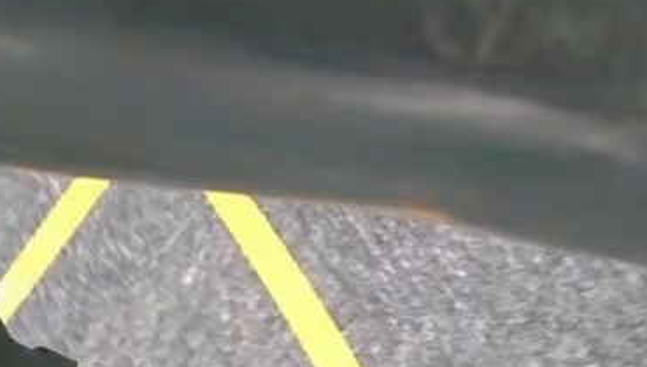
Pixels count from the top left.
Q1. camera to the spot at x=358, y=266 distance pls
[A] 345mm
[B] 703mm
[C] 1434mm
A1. B

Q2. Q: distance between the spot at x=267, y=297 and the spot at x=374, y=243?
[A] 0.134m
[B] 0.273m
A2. A

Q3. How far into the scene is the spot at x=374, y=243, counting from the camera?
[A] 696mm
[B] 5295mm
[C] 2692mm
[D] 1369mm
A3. A

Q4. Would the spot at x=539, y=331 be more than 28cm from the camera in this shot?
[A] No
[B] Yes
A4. B

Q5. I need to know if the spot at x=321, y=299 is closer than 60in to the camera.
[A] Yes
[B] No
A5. A

